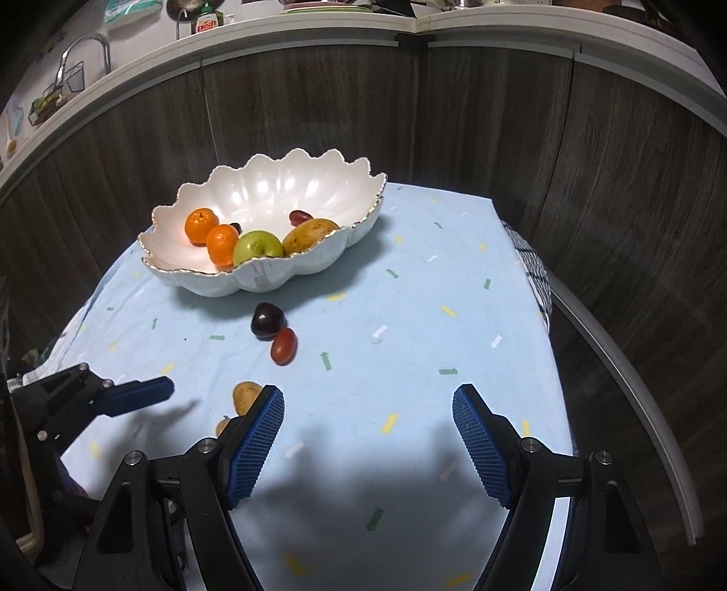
Compare point (455, 265) with point (236, 420): which one is closer to the camera?
[A] point (236, 420) [B] point (455, 265)
Answer: [A] point (236, 420)
Please report the distance between the lens and point (160, 437).
[A] 10.7 centimetres [B] 15.0 centimetres
Answer: [B] 15.0 centimetres
Which one is deeper in the image, point (185, 499) or point (277, 89)?
[A] point (277, 89) [B] point (185, 499)
Answer: [A] point (277, 89)
Point (569, 392) further away than point (431, 450)?
[A] Yes [B] No
Answer: [A] Yes
